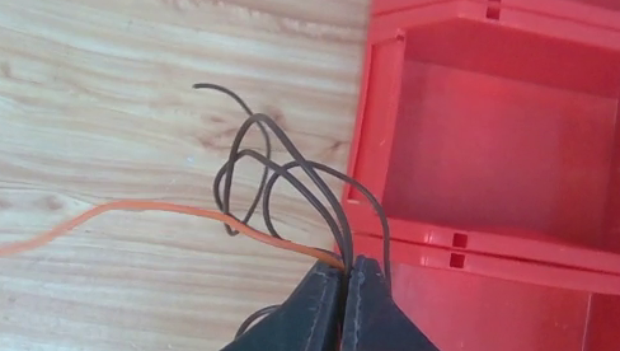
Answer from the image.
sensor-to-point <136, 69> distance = 34.2 cm
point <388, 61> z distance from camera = 30.0 cm
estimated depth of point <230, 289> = 33.2 cm
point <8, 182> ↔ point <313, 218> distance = 18.0 cm
